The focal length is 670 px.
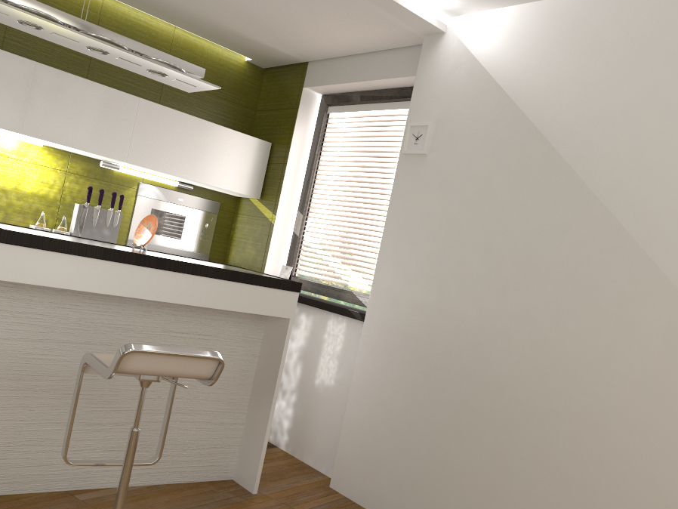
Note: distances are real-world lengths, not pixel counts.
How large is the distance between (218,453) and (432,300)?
4.59 ft

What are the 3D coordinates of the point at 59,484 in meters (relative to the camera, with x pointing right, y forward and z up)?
(-1.27, 3.04, -1.04)

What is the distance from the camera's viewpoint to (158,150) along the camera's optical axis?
4.49m

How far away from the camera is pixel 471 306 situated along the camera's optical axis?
3316mm

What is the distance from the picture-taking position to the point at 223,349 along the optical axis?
351cm

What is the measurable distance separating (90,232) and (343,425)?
2106 millimetres

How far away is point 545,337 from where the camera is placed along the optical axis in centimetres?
298

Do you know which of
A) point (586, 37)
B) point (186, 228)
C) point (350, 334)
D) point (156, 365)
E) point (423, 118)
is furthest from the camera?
point (186, 228)

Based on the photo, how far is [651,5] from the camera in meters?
2.88

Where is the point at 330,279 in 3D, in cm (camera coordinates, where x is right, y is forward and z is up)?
(-6, 463, -18)

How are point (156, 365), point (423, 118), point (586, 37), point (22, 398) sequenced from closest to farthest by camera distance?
point (156, 365) → point (22, 398) → point (586, 37) → point (423, 118)

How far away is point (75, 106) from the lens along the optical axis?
13.5 ft

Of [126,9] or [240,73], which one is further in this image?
[240,73]

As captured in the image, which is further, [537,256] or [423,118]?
[423,118]

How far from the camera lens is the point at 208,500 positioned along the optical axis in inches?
129

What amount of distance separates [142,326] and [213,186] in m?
1.82

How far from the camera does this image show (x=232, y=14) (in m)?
4.24

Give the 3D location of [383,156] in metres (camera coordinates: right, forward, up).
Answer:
(0.29, 4.43, 0.64)

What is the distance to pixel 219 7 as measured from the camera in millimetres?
4171

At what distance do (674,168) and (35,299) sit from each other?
2.71 m

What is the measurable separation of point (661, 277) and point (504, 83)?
4.26 feet

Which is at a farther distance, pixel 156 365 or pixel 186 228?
pixel 186 228

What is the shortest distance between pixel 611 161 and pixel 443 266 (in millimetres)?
992
